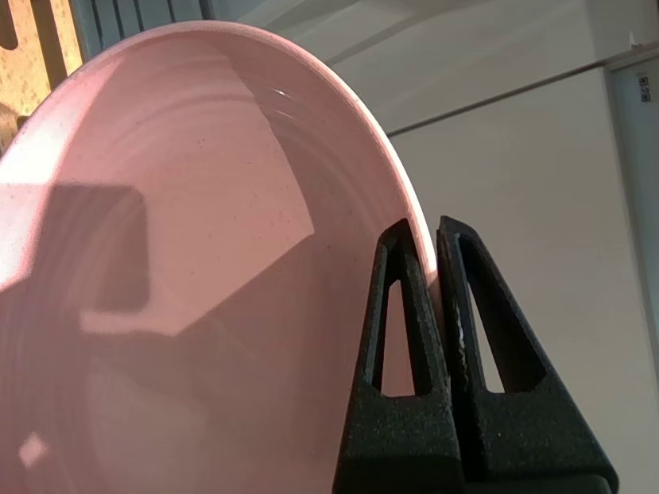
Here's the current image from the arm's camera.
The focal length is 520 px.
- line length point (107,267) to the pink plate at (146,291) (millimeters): 20
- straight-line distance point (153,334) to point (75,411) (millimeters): 44
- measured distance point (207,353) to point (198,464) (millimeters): 43
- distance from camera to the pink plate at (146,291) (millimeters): 227
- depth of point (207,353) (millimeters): 215
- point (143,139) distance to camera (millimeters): 214
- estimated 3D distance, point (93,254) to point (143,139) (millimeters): 56
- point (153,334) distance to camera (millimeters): 226
